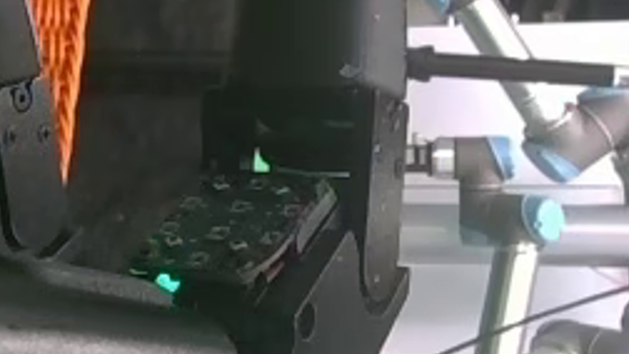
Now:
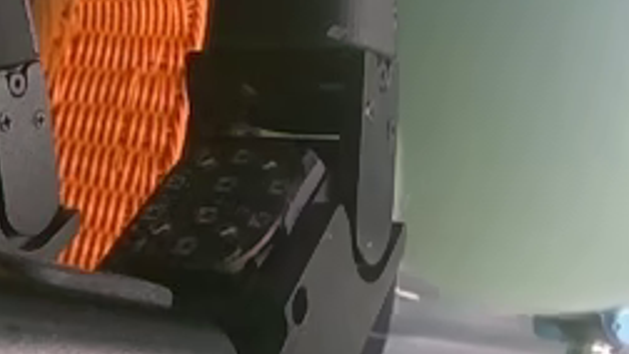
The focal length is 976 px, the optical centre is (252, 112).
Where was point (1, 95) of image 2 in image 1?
moved
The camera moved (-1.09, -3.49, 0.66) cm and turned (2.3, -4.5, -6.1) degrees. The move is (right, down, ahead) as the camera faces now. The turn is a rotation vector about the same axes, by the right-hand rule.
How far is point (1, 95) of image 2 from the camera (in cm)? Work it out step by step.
Same point in image 1: it moved, so can't triangulate
Depth by eye: about 17.0 cm
